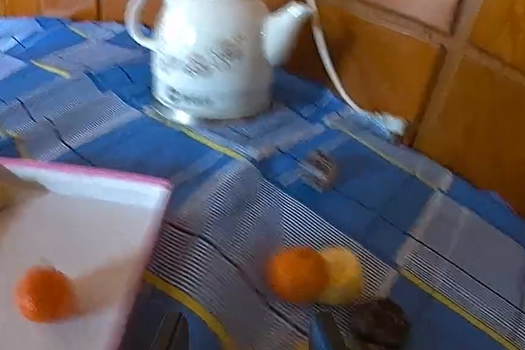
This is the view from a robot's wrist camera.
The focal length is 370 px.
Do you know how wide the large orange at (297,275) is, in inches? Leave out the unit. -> 1.6
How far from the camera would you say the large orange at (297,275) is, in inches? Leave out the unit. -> 9.6
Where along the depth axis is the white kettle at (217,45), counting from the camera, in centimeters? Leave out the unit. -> 35.6
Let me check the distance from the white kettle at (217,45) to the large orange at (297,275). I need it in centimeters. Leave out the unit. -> 25.7
